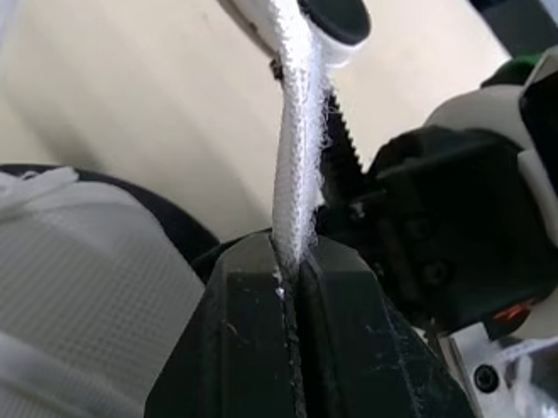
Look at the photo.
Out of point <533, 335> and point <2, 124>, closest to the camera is point <533, 335>.
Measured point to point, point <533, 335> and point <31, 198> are 119 mm apart.
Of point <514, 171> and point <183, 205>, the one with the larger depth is point <183, 205>.
